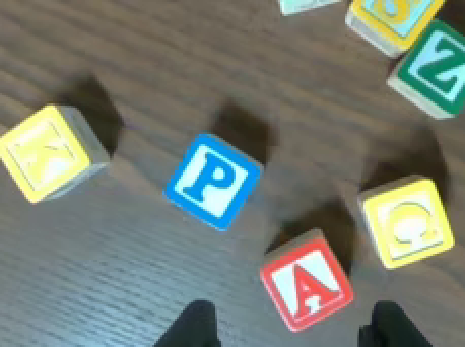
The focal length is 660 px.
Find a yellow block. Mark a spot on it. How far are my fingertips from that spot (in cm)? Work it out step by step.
Where the fingertips would meet: pixel (278, 339), depth: about 9.5 cm
Yellow block: pixel (405, 214), depth: about 26.6 cm
Ahead = object depth - fingertip depth = 26.6 - 9.5 = 17.1 cm
Right of the fingertips: about 4.9 cm
Down from the fingertips: about 1.0 cm
Distance = sqrt(ahead^2 + right^2 + down^2) = sqrt(17.1^2 + 4.9^2 + 1.0^2) = 17.8 cm
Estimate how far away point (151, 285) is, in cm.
29.6
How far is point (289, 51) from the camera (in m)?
0.30
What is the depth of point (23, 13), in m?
0.30
